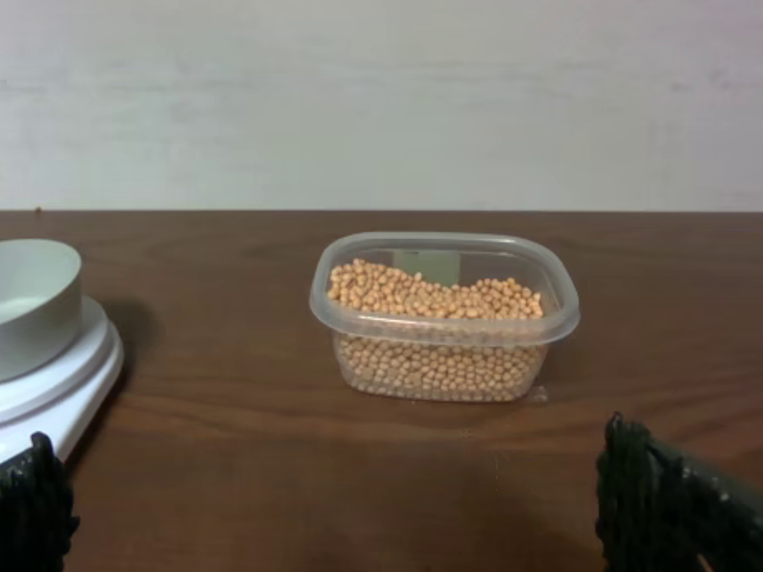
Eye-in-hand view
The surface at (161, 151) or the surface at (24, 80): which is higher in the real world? The surface at (24, 80)
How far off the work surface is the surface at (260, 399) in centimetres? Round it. Approximately 0cm
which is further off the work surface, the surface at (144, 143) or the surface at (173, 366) The surface at (144, 143)
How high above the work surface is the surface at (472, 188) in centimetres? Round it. Approximately 2cm
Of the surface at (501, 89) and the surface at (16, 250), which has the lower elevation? The surface at (16, 250)
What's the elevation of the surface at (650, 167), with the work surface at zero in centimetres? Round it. Approximately 5cm
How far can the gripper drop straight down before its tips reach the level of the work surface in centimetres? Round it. Approximately 17cm
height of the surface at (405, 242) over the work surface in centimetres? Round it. Approximately 7cm
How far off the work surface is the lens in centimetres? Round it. Approximately 24cm
